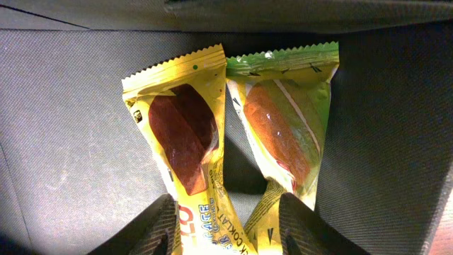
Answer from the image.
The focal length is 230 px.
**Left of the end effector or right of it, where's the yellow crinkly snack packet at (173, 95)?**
left

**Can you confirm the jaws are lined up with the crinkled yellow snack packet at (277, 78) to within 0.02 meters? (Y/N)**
N

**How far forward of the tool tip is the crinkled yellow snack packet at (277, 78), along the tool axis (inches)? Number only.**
1.3

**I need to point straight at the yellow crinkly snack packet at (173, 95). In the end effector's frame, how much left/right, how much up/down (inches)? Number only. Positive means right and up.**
(-0.9, 1.6)

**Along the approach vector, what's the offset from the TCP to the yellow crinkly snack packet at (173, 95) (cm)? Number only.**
2.7

